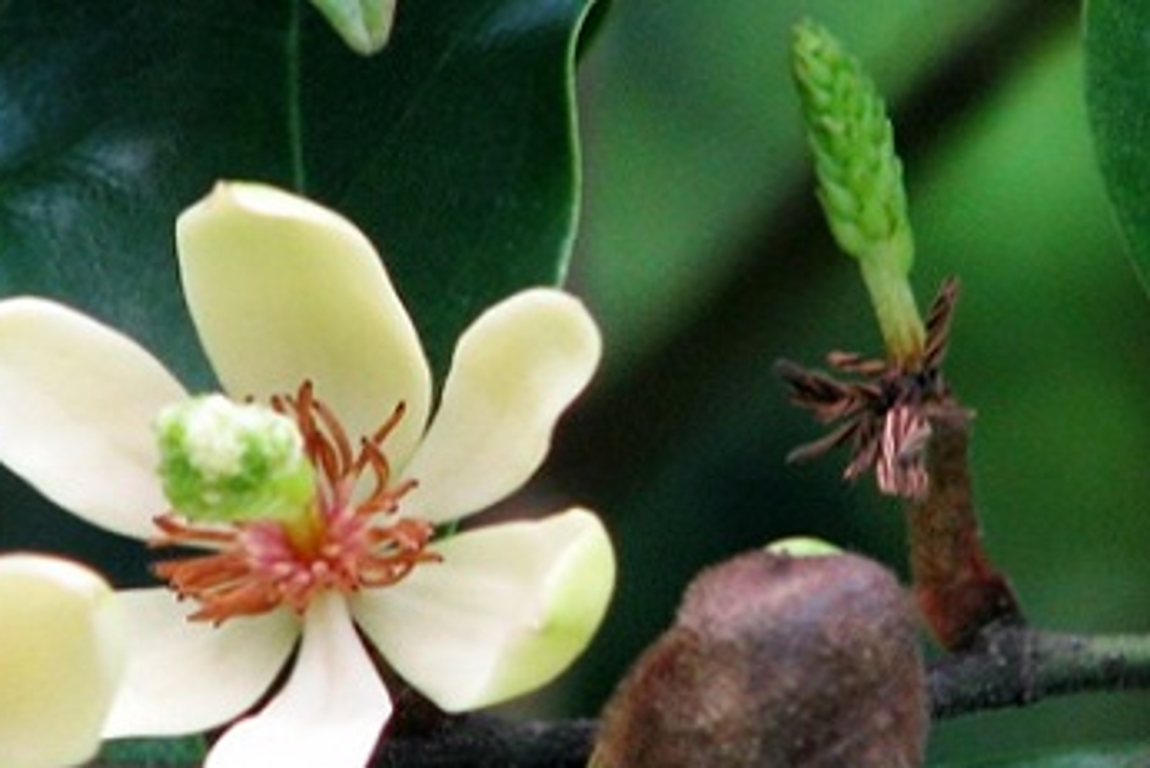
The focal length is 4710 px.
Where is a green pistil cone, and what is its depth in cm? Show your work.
Pixel: (859, 177)
Endpoints: (812, 24), (912, 357)
Size in the image = √((912 − 812)² + (357 − 24)²) = 348 px
Actual size ≈ 1.6 cm
Distance = focal length × actual size ÷ size in the image = 4710 × 1.6 ÷ 348 = 21.7 cm
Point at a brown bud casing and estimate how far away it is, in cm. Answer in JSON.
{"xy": [776, 703], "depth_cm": 21.3}
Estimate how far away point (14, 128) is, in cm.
25.2
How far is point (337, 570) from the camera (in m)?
0.228
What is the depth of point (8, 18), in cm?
25.3
